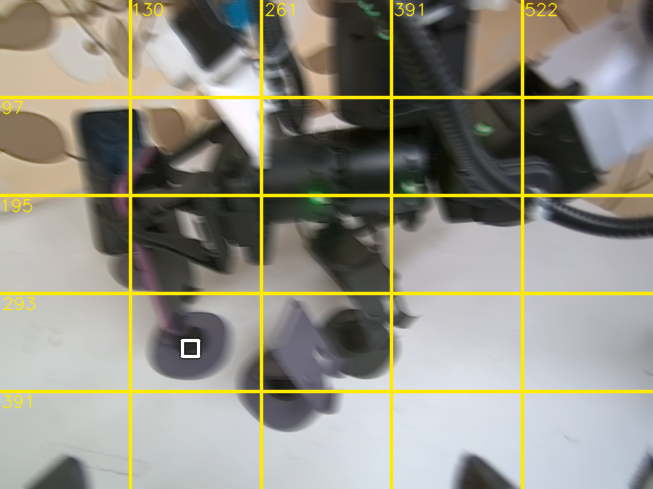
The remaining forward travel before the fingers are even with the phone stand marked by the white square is 255 millimetres.
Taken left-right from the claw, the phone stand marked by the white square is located 85 millimetres to the left.
